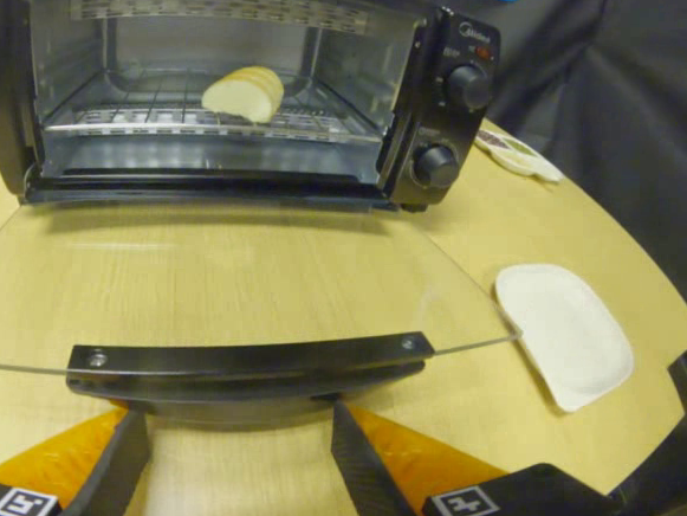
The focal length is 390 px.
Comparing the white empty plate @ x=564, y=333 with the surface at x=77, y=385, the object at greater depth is the white empty plate @ x=564, y=333.
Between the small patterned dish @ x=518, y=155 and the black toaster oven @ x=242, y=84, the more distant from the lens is the small patterned dish.
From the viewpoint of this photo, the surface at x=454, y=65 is 24.2 centimeters away.
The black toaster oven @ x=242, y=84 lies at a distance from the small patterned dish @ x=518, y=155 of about 51.4 centimeters.
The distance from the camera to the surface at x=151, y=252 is 22.9 centimeters.
